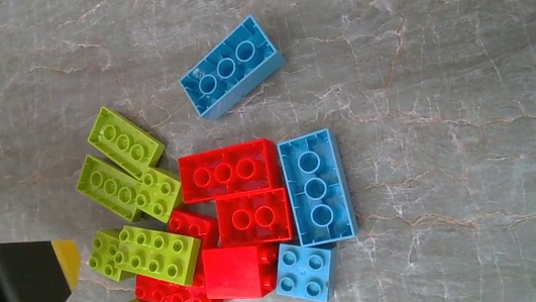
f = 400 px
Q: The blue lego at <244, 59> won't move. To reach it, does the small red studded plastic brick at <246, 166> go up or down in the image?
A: Up.
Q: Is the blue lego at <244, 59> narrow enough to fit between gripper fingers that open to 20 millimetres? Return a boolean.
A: False
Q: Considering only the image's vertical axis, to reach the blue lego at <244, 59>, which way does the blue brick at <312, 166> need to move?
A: Up.
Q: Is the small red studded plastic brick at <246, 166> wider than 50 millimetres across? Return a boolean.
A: False
